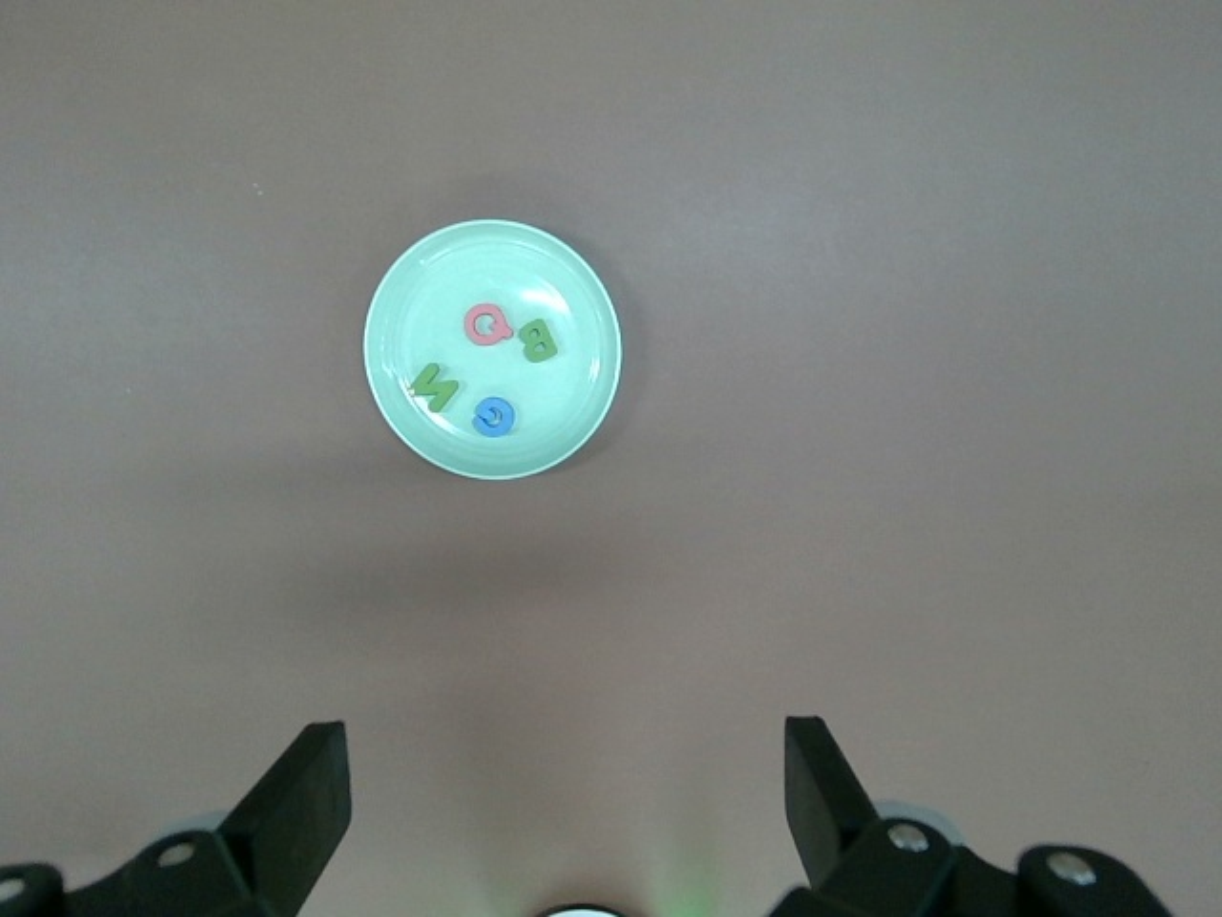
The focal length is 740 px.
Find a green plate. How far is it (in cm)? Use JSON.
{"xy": [493, 352], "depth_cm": 59.0}
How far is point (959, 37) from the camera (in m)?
0.546
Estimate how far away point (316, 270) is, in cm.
58.3
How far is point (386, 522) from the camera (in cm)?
61.9
